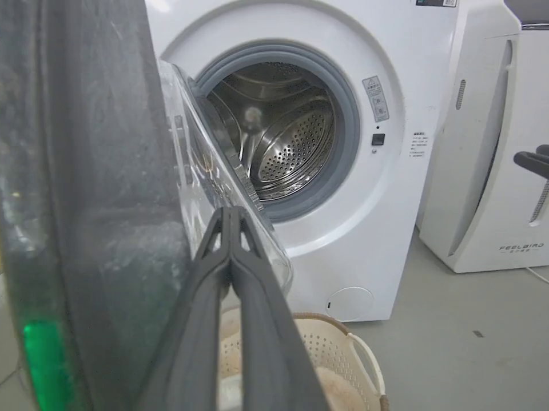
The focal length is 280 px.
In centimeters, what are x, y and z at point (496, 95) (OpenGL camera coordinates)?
(54.0, 27.0, -72.6)

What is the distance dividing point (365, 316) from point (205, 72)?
664 millimetres

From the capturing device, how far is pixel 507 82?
70.2 centimetres

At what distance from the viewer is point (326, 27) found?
1.481 feet

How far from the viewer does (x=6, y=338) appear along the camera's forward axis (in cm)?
65.6

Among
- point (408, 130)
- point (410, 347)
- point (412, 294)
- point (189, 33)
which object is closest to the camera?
point (189, 33)

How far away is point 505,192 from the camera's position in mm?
802

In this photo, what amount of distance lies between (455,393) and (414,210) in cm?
38.5

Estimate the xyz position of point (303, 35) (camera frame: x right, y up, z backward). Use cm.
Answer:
(4.7, 27.8, -45.3)

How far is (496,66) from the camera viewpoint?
711 mm

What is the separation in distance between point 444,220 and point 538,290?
31.7cm

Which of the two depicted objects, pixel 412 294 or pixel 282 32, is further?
pixel 412 294

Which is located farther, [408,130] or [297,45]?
[408,130]

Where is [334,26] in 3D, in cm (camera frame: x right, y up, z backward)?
(9.6, 28.9, -45.2)

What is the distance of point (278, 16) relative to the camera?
436 mm

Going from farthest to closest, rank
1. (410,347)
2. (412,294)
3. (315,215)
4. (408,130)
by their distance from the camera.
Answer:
(412,294), (410,347), (315,215), (408,130)

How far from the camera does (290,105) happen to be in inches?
32.93

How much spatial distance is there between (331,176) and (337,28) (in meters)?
0.257

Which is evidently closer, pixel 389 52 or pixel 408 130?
pixel 389 52

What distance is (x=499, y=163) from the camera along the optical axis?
76.7 cm

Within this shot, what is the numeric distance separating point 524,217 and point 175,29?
1.013 meters

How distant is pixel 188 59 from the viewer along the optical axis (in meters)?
0.445

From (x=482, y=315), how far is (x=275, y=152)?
2.386ft
